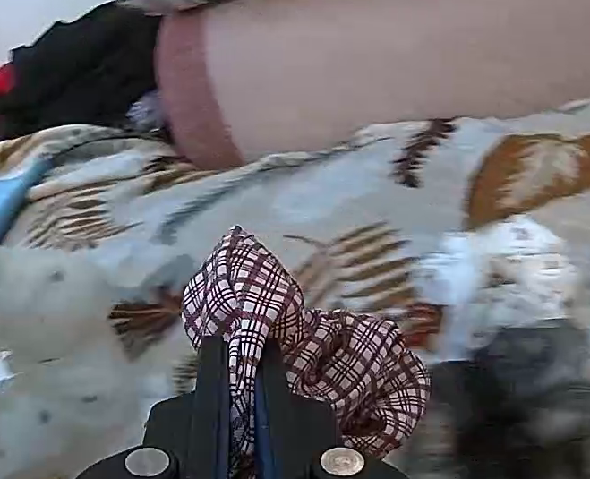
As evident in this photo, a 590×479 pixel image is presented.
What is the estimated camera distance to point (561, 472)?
0.178 m

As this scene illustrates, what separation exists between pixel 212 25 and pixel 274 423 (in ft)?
1.906

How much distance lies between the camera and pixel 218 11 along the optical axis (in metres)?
0.590

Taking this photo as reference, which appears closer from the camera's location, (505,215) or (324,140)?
(505,215)

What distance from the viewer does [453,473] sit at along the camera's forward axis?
0.198m

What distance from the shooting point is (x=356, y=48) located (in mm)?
550

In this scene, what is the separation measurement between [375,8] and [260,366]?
50.0 cm

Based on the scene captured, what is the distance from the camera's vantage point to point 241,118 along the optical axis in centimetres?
61.7

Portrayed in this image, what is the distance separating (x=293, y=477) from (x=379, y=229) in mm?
341

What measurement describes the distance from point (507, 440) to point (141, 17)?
2.395 feet

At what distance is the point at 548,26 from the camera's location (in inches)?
19.00

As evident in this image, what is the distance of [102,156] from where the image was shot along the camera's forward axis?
674 millimetres

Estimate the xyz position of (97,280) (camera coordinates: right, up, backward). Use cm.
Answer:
(-7.3, -1.6, -19.5)

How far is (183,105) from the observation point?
64.7 cm

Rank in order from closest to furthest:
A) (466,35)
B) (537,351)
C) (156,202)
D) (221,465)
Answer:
(221,465), (537,351), (466,35), (156,202)

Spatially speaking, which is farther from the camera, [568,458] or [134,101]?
[134,101]

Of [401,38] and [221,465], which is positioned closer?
[221,465]

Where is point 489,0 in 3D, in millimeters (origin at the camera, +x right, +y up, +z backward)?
(201, 234, -491)

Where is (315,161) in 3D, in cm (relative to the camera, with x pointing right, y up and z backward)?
(2.1, 7.8, -55.0)

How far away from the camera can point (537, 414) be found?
190 mm

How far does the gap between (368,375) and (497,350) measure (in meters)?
0.102

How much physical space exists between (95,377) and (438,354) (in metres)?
0.188

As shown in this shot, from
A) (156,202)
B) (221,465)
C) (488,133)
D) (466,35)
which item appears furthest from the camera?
(156,202)
